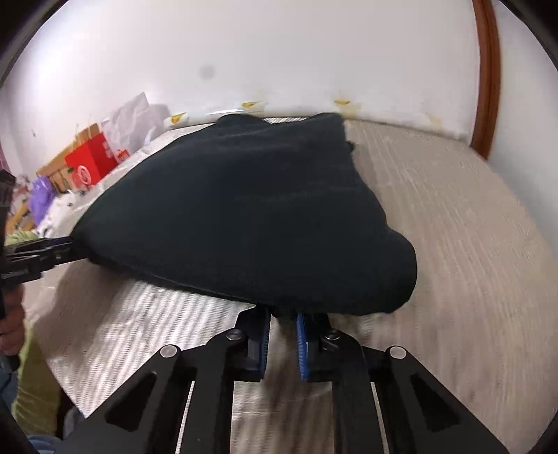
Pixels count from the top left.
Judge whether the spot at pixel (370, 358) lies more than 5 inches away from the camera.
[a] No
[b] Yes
[a]
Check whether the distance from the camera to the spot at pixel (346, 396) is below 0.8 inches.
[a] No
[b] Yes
[a]
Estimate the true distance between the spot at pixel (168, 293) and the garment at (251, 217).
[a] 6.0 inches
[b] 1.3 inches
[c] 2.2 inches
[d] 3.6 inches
[d]
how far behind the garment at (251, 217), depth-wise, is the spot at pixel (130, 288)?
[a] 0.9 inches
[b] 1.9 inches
[a]
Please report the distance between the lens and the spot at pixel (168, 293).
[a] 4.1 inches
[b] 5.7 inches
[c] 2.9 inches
[b]
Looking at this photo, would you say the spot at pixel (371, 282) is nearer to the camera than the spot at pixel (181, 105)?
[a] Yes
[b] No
[a]
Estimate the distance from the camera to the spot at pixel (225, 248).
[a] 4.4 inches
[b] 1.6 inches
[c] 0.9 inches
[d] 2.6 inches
[a]
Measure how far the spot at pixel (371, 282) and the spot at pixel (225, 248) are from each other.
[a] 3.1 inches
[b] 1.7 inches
[a]
